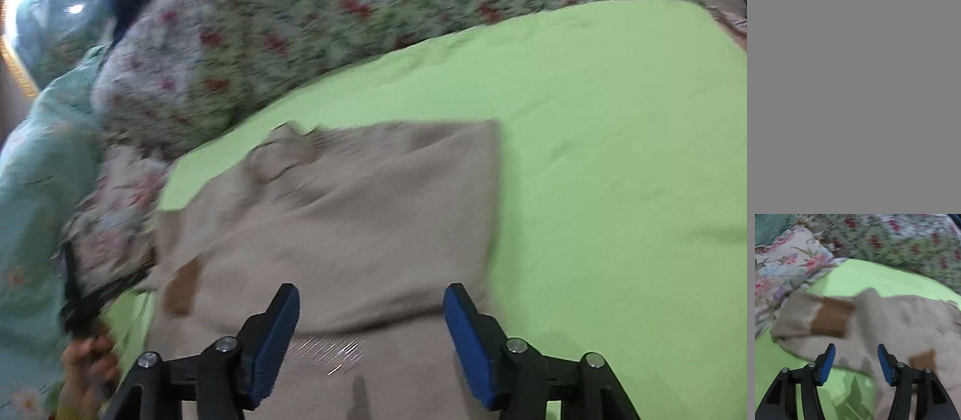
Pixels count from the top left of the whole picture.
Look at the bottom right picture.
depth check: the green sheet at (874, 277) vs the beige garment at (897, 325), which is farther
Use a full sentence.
Of the two, the green sheet at (874, 277) and the beige garment at (897, 325), the farther is the green sheet.
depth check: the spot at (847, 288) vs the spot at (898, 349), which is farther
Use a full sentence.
Of the two, the spot at (847, 288) and the spot at (898, 349), the farther is the spot at (847, 288).
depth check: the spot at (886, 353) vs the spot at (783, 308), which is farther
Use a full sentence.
Of the two, the spot at (886, 353) and the spot at (783, 308), the farther is the spot at (783, 308).
